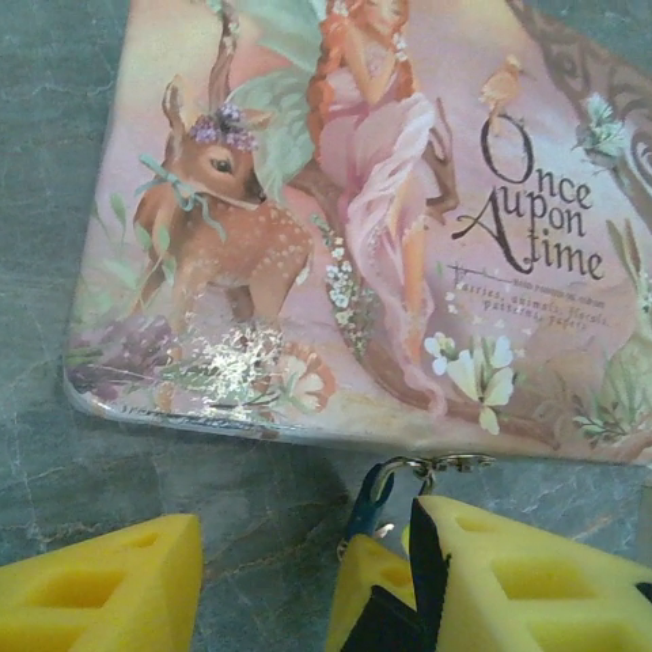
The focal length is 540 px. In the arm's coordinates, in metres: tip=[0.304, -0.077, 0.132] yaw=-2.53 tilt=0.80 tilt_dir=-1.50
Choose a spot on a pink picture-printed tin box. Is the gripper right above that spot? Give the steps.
Pink picture-printed tin box: at (390, 223)
Where the gripper would land: (154, 481)
Gap right in the image ≈ 0.049 m
Gap up in the image ≈ 0.078 m
Image right, in the arm's axes = (cos(yaw), sin(yaw)) = (cos(-2.53), sin(-2.53)) = (-0.819, -0.574)
Image up, in the arm's axes = (-sin(yaw), cos(yaw)) = (0.574, -0.819)
Move = gap right × image right + gap up × image up = 0.049 × (-0.819, -0.574) + 0.078 × (0.574, -0.819) = (0.005, -0.092) m
New position = tip + move = (0.304, -0.077) + (0.005, -0.092) = (0.309, -0.169) m
Distance to move = √(0.005² + (-0.092)²) = 0.092 m
Lined up (within 0.02 m)? 0.092 ≥ 0.02, so no
